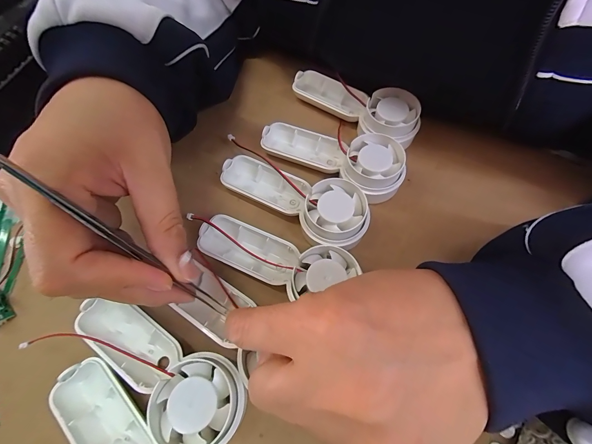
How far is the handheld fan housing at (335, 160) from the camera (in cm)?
22.4
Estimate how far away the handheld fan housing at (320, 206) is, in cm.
20.9
